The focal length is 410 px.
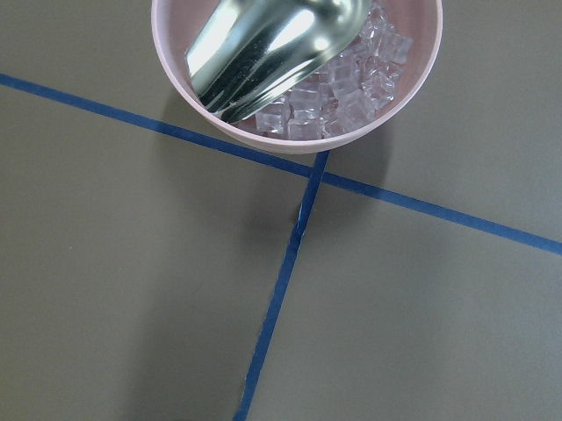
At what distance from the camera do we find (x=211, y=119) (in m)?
0.262

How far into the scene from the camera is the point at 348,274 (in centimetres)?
34.2

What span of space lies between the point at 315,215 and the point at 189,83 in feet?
0.484

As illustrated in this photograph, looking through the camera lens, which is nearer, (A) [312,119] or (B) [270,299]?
(A) [312,119]

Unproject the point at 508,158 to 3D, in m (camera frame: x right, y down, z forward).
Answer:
(0.202, -0.045, 0.361)

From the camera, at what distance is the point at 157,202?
35.2 centimetres

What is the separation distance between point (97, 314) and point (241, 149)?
0.184m

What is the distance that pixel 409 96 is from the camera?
269 millimetres

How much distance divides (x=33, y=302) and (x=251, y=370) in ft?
0.621

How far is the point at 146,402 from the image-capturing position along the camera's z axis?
322 mm

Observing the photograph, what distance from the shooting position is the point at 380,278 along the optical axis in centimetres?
34.1

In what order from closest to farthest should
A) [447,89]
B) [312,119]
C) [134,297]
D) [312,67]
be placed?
[312,67] → [312,119] → [134,297] → [447,89]

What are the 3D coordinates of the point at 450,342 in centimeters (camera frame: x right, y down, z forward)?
(13.8, 10.9, 33.2)

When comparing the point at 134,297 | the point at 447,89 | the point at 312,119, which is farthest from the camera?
the point at 447,89

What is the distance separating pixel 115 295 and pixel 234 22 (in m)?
0.237

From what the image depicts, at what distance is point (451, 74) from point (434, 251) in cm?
16.5

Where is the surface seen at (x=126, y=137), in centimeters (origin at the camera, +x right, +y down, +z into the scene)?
(-13.9, -6.4, 36.3)

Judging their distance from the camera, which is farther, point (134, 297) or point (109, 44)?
point (109, 44)

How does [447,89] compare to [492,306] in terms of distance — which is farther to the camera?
[447,89]

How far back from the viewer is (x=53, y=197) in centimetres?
35.3

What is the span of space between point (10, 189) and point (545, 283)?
1.531ft

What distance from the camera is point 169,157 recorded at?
1.180 feet

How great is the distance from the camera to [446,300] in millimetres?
338
